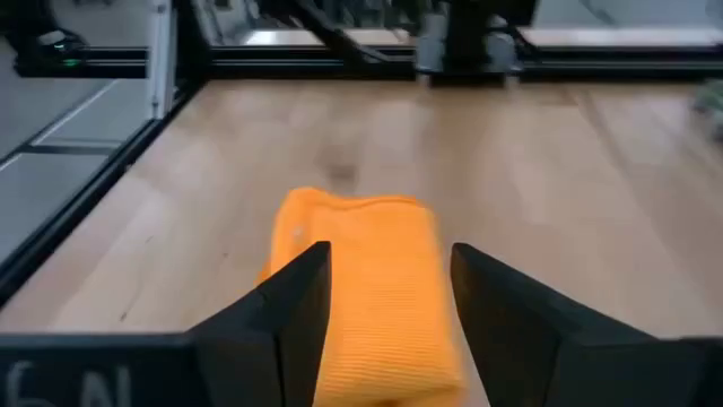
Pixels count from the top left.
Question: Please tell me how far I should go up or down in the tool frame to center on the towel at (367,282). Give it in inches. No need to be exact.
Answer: 3 in down

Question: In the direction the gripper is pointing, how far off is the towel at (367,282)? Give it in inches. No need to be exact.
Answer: 4 in

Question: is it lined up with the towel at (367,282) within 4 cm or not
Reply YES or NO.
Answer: NO

